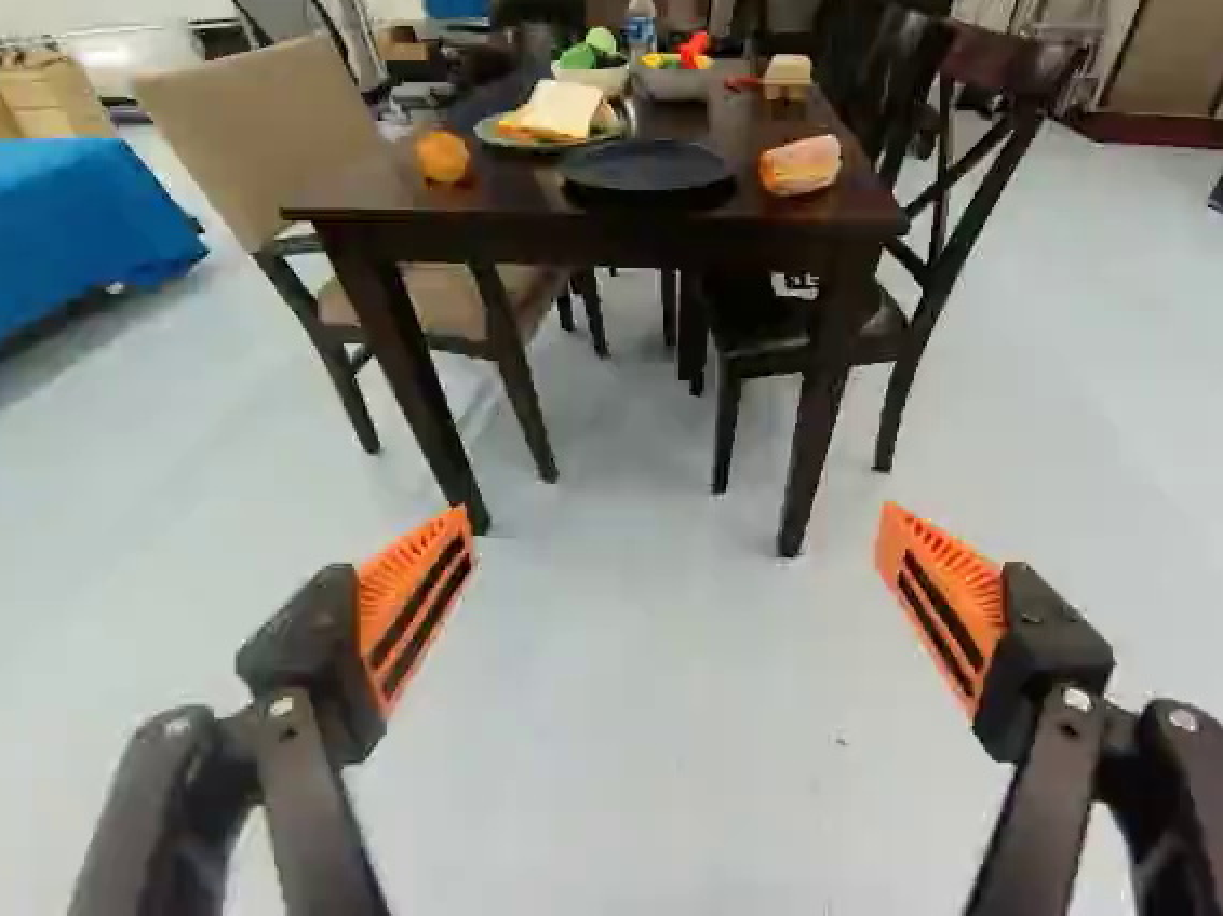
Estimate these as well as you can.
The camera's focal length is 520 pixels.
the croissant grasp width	6.1 cm
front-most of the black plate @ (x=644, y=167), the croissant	the croissant
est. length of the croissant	10.7 cm
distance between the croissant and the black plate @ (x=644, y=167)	23.9 cm
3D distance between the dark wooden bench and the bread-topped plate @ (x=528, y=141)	24.5 cm
